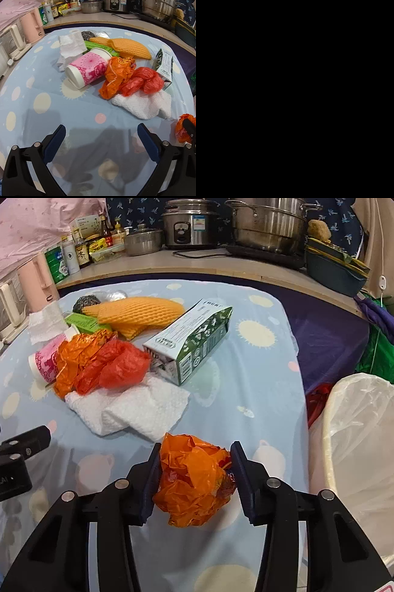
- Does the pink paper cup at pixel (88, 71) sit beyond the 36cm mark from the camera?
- No.
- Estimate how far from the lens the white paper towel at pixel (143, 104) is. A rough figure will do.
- 15cm.
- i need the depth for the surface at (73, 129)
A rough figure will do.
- 15cm.
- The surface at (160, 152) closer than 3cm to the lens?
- No.
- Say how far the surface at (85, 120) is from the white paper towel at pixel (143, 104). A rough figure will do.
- 11cm.
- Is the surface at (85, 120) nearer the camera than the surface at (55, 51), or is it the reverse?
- The surface at (85, 120).
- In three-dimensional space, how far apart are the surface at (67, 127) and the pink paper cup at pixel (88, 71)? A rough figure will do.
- 11cm.
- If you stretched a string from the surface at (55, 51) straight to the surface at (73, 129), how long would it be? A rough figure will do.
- 27cm.
